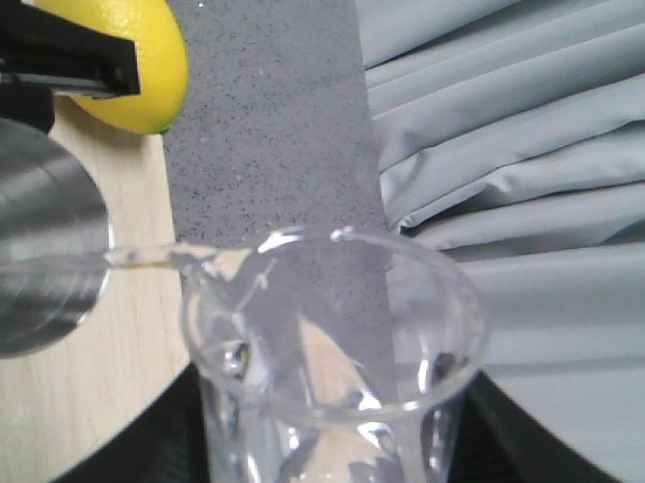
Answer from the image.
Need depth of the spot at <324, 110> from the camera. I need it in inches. 22.2 in
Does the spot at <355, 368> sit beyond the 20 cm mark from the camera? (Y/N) N
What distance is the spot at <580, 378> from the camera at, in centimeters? 58.0 cm
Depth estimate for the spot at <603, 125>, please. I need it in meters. 0.499 m
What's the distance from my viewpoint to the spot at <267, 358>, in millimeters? 155 mm
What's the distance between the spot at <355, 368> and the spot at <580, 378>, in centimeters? 50.1 cm
